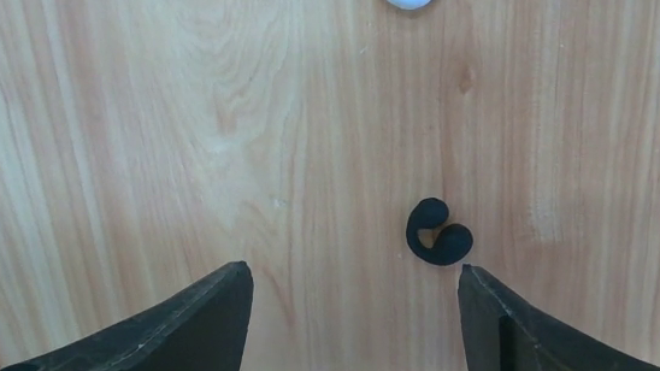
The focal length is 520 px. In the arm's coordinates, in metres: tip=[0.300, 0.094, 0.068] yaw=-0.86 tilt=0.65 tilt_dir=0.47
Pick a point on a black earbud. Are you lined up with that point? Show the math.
Black earbud: at (453, 242)
Where the gripper would land if it went straight down: (333, 229)
Error right in the image ≈ 0.045 m
Error up in the image ≈ -0.004 m
Image right, in the arm's axes = (cos(yaw), sin(yaw)) = (cos(-0.86), sin(-0.86)) = (0.652, -0.758)
Image up, in the arm's axes = (-sin(yaw), cos(yaw)) = (0.758, 0.652)
Move = error right × image right + error up × image up = 0.045 × (0.652, -0.758) + (-0.004) × (0.758, 0.652) = (0.026, -0.037) m
New position = tip + move = (0.300, 0.094) + (0.026, -0.037) = (0.326, 0.057) m
Length of the move = √(0.026² + (-0.037)²) = 0.045 m
Lined up (within 0.02 m)? 0.045 ≥ 0.02, so no
